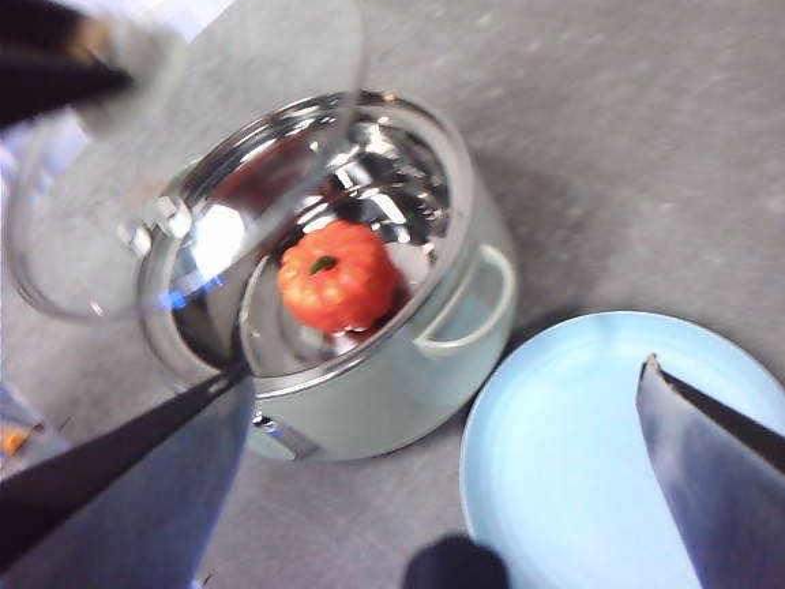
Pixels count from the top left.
Q: Measure how far the pumpkin located at column 337, row 276 is from the gripper's fingertips.
(1) 275 mm
(2) 141 mm
(3) 536 mm
(4) 1042 mm
A: (1) 275 mm
Q: How far would the fingers have to move in a straight line to touch the blue plate located at column 562, row 494?
(1) 283 mm
(2) 1007 mm
(3) 534 mm
(4) 1901 mm
A: (1) 283 mm
